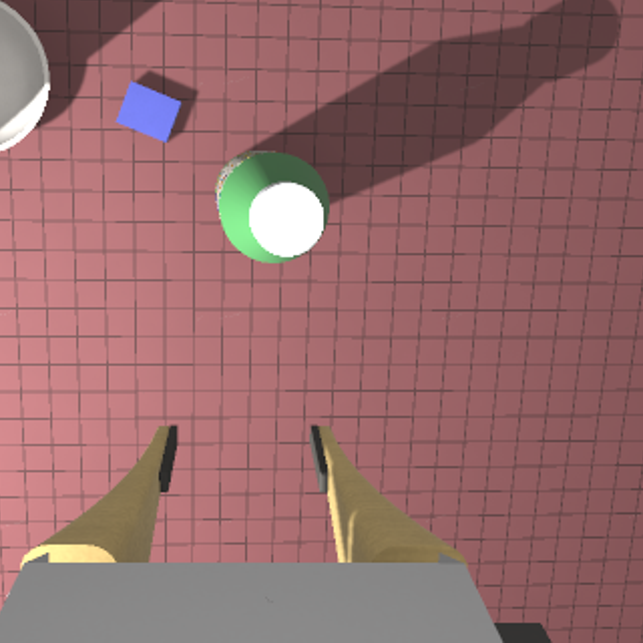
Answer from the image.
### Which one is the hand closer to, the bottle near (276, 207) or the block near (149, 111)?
the bottle

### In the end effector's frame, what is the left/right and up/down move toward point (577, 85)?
right: 21.7 cm; up: 9.4 cm

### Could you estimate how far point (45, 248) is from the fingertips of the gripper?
about 30.4 cm

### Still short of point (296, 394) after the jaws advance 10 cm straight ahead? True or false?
true

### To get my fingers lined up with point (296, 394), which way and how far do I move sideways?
right: 3.6 cm

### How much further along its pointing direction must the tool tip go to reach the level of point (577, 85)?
about 30.1 cm

